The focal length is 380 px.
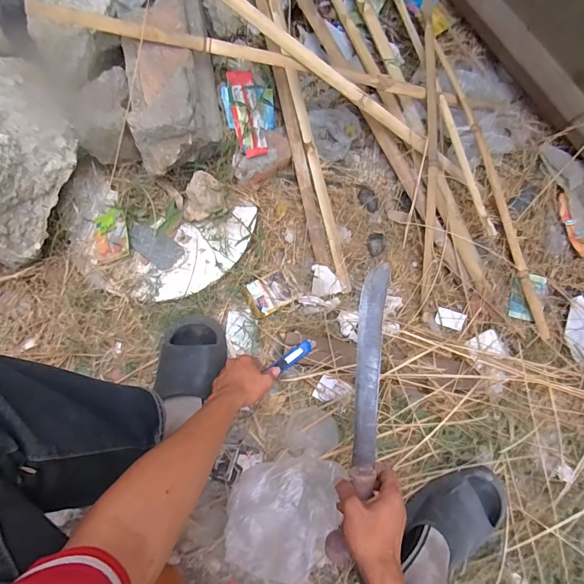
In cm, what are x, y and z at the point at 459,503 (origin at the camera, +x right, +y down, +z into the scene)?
(26.5, 33.4, 59.8)

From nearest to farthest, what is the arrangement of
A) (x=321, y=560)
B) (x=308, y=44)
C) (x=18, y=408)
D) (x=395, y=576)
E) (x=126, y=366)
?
(x=18, y=408)
(x=395, y=576)
(x=321, y=560)
(x=126, y=366)
(x=308, y=44)

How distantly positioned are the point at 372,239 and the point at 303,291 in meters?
0.17

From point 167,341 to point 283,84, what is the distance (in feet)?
1.84

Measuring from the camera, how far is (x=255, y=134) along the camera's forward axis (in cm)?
76.5

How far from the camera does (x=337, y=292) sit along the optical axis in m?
0.74

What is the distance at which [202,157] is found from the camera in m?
0.74

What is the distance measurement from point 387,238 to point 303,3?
0.52 metres

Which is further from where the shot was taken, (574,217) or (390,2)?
(390,2)

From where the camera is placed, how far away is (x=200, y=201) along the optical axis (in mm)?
736

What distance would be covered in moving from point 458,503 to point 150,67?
886mm

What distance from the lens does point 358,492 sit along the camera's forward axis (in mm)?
519

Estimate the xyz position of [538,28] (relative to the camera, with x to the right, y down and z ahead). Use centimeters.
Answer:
(48.7, -52.2, 75.0)

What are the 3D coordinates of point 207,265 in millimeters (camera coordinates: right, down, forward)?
(-165, -52, 744)

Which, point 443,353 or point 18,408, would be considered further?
point 443,353

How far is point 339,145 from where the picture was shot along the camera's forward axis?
0.79 metres

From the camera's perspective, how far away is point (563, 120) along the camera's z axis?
751 millimetres

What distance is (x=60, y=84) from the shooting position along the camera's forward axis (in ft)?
2.34

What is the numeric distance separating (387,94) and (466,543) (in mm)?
845

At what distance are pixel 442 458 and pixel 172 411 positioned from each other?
47.6 cm

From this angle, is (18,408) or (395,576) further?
(395,576)

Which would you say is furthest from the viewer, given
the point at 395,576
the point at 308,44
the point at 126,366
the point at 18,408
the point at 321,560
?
the point at 308,44

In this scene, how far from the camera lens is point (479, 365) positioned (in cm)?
71.0
